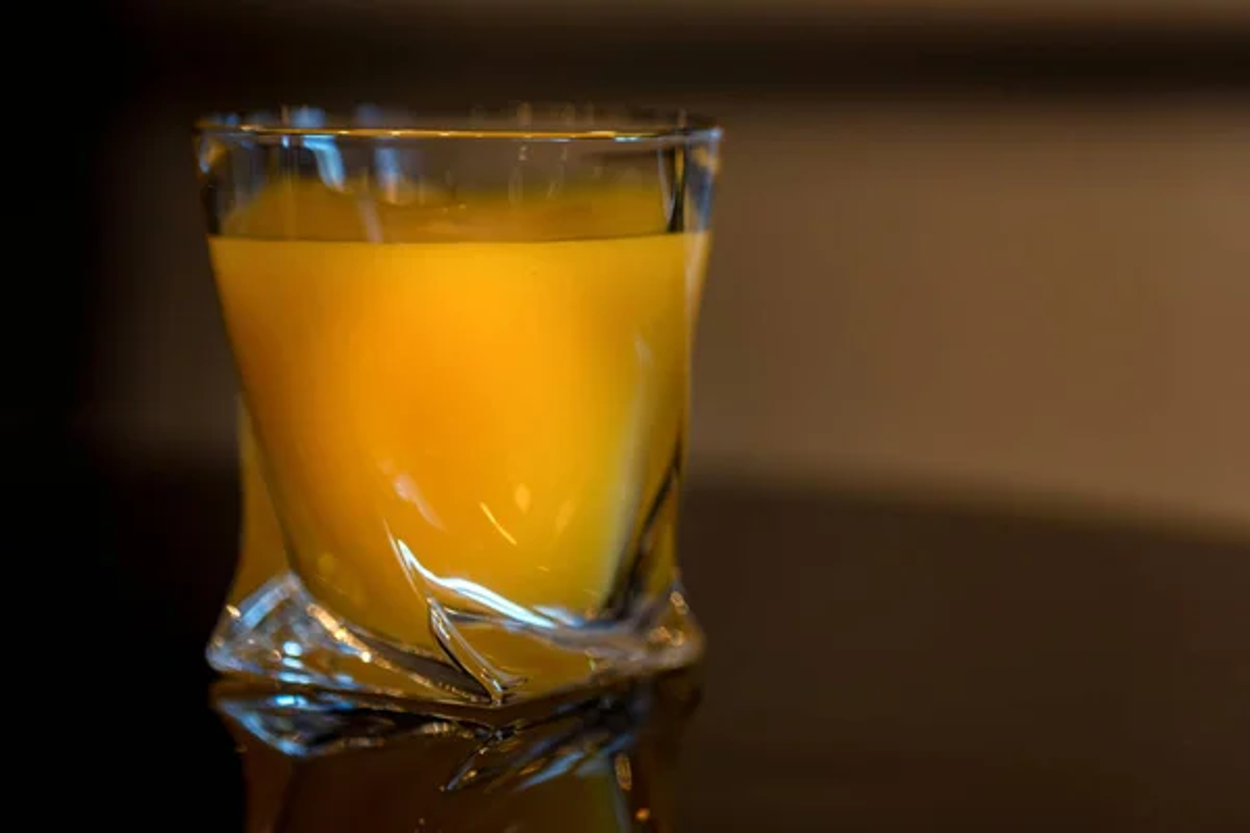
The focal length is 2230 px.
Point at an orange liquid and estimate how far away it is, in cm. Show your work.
Position in the image: (457, 415)
Endpoints: (244, 444), (686, 386)
Size in pixels = √((686 - 244)² + (444 - 386)²) = 446 px
True size ≈ 7.2 cm
Distance from the camera = focal length · true size / size in pixels = 2230 · 7.2 / 446 = 36.0 cm
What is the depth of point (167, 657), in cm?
38.9
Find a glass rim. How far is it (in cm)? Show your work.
Position in the image: (467, 123)
Endpoints: (192, 123), (717, 123)
Size in pixels = 717 - 192 = 525 px
True size ≈ 9.6 cm
Distance from the camera = focal length · true size / size in pixels = 2230 · 9.6 / 525 = 40.8 cm
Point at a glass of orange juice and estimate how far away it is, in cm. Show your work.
Position in the image: (459, 392)
Endpoints: (455, 700), (467, 113)
Size in pixels = √((467 - 455)² + (700 - 113)²) = 587 px
True size ≈ 9.5 cm
Distance from the camera = focal length · true size / size in pixels = 2230 · 9.5 / 587 = 36.1 cm
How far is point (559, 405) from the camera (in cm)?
35.9
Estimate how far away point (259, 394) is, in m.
0.367
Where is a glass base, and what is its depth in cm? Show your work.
Position in the image: (451, 648)
Endpoints: (209, 644), (701, 652)
Size in pixels = √((701 - 209)² + (652 - 644)²) = 492 px
True size ≈ 8.1 cm
Distance from the camera = focal length · true size / size in pixels = 2230 · 8.1 / 492 = 36.7 cm
